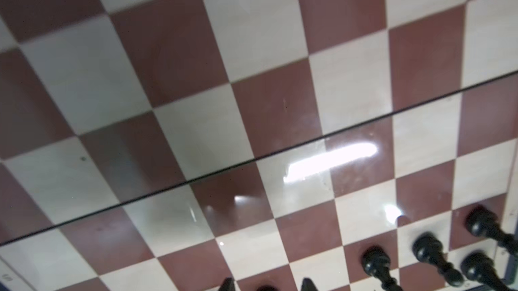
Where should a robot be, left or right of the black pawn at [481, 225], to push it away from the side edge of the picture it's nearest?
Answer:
right
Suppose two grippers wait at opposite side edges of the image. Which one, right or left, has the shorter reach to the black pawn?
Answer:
right
